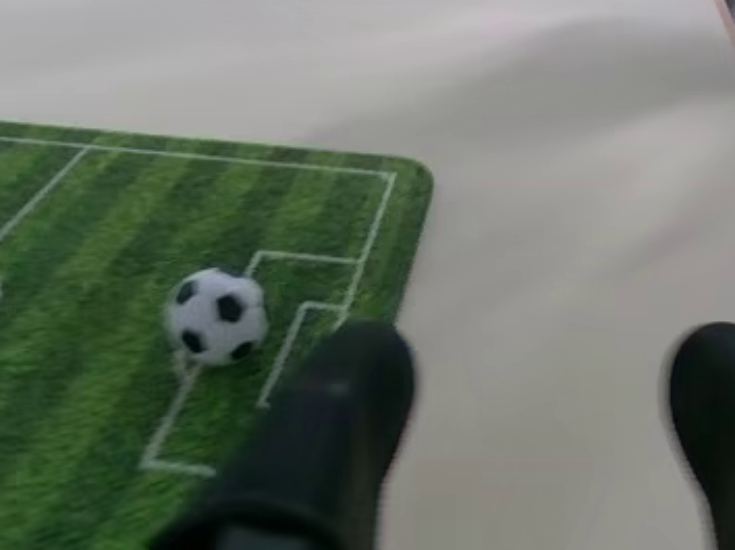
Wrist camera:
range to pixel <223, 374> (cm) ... 20
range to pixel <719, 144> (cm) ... 28
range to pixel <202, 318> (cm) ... 20
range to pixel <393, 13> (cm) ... 40
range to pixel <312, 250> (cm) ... 24
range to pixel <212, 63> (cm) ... 36
